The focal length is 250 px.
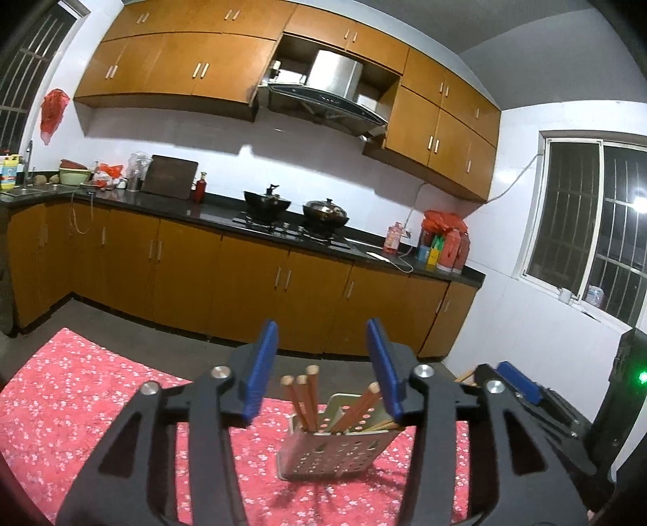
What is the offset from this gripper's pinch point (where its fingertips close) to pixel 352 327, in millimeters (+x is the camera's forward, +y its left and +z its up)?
(1420, -190, -367)

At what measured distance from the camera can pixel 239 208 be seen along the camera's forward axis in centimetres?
169.8

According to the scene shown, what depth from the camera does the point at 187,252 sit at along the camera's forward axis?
1.195m

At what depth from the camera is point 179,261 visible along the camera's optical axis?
1.197 meters

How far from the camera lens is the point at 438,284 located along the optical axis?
1609mm

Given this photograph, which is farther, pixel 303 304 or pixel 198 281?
pixel 303 304

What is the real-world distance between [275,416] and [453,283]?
1.646 meters

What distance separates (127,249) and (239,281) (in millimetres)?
712

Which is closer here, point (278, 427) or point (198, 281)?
point (278, 427)

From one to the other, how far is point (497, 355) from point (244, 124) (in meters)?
2.520

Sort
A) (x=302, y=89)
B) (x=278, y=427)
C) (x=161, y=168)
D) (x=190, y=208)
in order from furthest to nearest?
(x=161, y=168)
(x=190, y=208)
(x=302, y=89)
(x=278, y=427)

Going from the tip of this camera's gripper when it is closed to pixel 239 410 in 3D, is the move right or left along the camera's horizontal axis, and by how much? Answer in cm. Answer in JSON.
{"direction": "left", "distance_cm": 2.6}

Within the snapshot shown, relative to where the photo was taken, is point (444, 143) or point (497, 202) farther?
point (497, 202)

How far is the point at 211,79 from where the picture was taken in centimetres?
110.4

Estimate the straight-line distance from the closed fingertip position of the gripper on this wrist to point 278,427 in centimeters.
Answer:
32.3

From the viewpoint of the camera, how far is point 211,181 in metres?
1.615

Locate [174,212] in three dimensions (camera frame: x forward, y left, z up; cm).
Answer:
(114.0, 78.9, 27.5)

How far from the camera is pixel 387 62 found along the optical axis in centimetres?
128.8

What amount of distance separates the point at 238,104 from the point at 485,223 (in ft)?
6.827

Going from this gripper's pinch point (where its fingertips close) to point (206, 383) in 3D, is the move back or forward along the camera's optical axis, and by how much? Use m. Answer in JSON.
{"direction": "back", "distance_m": 0.058}

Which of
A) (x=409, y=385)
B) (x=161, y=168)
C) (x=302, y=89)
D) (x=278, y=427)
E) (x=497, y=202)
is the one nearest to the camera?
(x=409, y=385)

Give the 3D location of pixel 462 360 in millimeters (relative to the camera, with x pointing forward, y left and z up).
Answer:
(1708, -1152, -792)

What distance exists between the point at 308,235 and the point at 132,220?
1057mm

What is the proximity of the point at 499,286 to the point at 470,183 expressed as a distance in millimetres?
845

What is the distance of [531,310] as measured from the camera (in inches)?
48.13

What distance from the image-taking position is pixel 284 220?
1.781 meters

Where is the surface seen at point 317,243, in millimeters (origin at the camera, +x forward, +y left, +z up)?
(1395, 28, 114)
